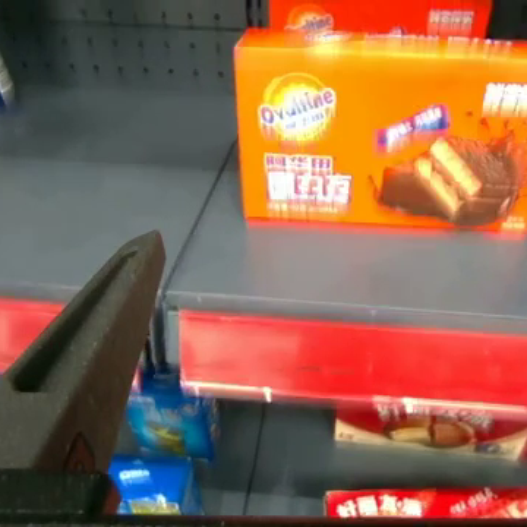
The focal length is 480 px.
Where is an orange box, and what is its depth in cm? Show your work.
Position in the image: (401, 129)
Edge pixels: (402, 224), (412, 37)
Span in the image = √((412 − 402)² + (224 − 37)²) = 187 px
Actual span ≈ 10.8 cm
Depth = focal length × actual span / span in the image = 480 × 10.8 / 187 = 27.7 cm
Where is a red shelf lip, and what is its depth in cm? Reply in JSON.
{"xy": [252, 356], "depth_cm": 24.7}
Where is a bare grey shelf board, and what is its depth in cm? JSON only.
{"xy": [431, 278], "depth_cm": 26.9}
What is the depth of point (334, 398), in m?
0.255
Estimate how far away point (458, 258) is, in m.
0.286
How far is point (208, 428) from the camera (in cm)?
59.1
